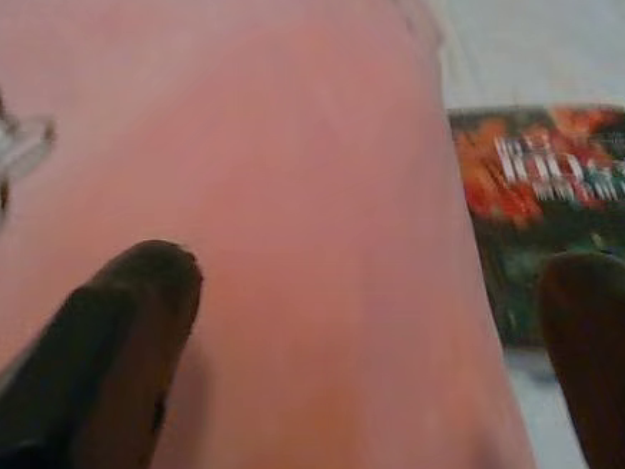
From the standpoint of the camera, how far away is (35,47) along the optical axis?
195mm

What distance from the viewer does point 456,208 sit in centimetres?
18.8

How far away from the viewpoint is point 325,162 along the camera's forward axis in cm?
17.0

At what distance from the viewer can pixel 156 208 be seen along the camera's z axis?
148 millimetres

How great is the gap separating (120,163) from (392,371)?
90 millimetres

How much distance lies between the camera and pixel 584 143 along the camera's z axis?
349 mm

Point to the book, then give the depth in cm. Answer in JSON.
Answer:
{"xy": [579, 203], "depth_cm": 30.6}

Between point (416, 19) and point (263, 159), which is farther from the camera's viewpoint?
point (416, 19)

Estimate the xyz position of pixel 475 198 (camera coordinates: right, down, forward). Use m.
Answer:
(0.090, -0.020, 0.316)

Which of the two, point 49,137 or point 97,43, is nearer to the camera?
point 49,137

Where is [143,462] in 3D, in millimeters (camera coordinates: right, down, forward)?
(-22, 30, 76)

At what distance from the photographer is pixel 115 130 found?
0.17 m

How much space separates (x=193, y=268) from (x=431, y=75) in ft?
0.58

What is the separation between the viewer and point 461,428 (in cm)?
14.2

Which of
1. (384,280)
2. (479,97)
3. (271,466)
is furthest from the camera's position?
(479,97)

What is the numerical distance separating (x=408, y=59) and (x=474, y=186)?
10.9cm

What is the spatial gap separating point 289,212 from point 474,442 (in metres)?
0.07

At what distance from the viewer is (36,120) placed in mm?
168
